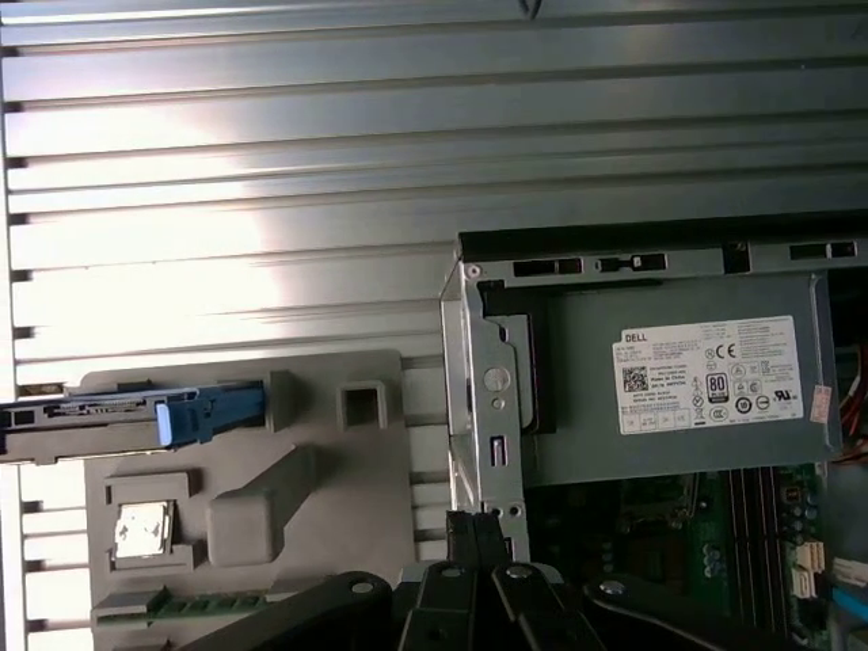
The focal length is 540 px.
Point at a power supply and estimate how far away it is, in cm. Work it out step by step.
Pixel: (678, 393)
Edges: (554, 386), (832, 363)
Span in the image = √((832 − 554)² + (386 − 363)²) = 279 px
Real span ≈ 11.8 cm
Depth = focal length × real span ÷ span in the image = 540 × 11.8 ÷ 279 = 22.8 cm
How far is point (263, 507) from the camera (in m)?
0.225
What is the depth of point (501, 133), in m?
0.382
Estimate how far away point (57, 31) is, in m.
0.375
